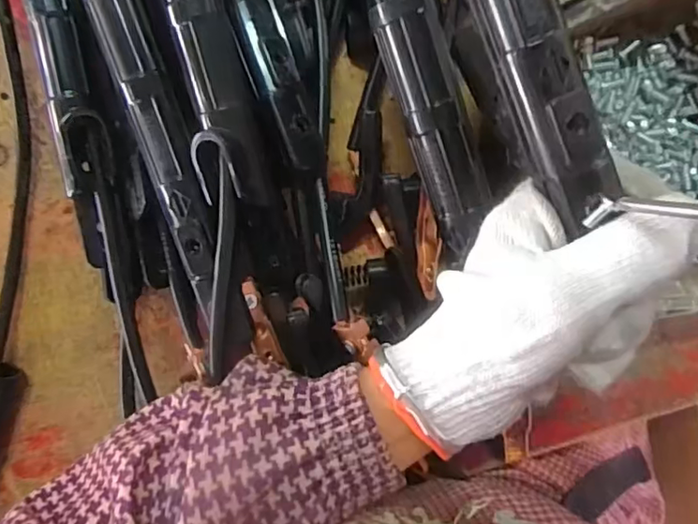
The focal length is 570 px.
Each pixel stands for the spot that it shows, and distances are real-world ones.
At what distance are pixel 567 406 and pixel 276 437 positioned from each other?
200mm

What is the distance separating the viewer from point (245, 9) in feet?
0.93

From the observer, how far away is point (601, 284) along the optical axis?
0.707 feet

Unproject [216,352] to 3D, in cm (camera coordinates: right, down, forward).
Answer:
(-6.8, 4.6, 28.3)

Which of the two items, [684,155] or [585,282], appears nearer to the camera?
[585,282]

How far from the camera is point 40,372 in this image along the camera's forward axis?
1.193 ft

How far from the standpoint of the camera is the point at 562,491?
1.282 feet

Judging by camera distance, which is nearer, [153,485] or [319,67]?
[153,485]

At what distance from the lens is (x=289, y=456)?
23.2cm

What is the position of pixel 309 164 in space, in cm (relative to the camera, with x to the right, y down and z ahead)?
(-2.1, -5.0, 29.3)

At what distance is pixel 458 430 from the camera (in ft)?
0.78

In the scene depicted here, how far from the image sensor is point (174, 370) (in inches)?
14.36

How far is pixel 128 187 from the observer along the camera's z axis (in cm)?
30.0

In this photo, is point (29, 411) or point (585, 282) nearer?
point (585, 282)

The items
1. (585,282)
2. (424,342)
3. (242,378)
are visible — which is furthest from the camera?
(242,378)

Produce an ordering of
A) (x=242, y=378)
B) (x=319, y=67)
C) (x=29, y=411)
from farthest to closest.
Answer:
(x=29, y=411) → (x=319, y=67) → (x=242, y=378)

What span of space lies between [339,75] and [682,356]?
0.26 metres

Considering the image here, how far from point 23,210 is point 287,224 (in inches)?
7.17

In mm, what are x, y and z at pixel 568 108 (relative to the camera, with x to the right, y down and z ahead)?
(80, -57, 223)

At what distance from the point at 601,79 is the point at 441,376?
0.667 feet

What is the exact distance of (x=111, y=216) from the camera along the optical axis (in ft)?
0.99

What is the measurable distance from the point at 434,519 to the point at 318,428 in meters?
0.10

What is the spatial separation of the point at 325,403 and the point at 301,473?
1.20 inches
